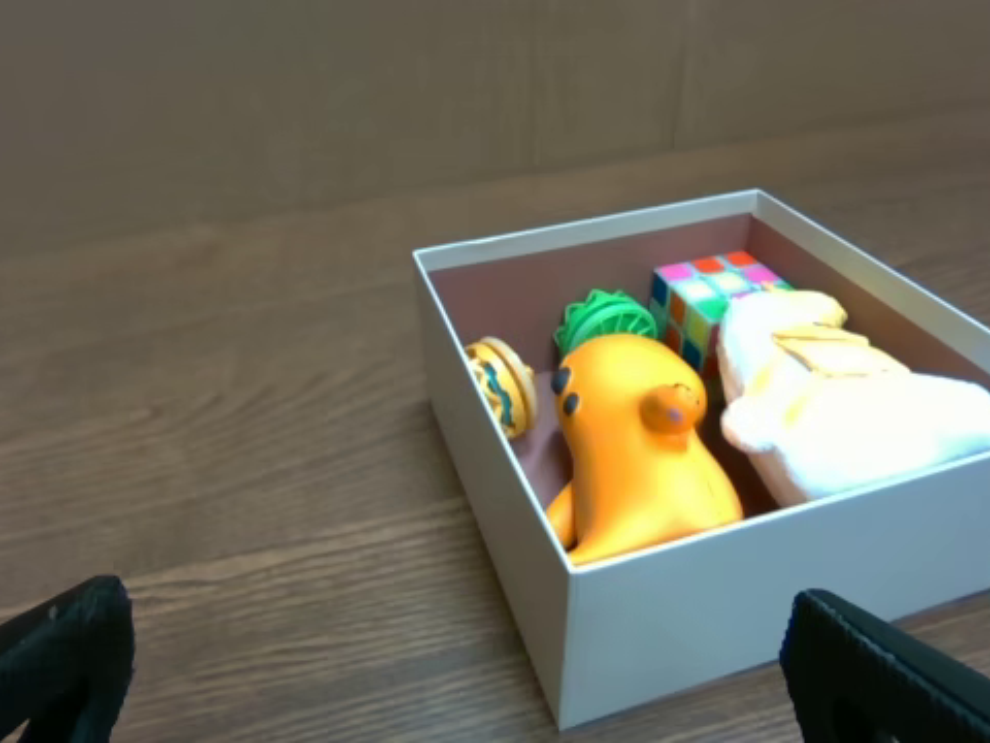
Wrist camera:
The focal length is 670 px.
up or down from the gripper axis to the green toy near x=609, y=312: Down
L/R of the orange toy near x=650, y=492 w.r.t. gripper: Right
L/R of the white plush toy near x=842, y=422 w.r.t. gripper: Right
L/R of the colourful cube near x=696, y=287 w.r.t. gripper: Right
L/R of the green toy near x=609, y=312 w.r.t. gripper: Right
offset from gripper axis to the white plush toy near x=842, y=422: 14 cm to the right, 5 cm down
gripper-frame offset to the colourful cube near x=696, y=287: 12 cm to the right, 4 cm down, 26 cm forward
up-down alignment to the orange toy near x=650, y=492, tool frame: 7 cm down
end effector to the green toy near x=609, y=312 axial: 25 cm
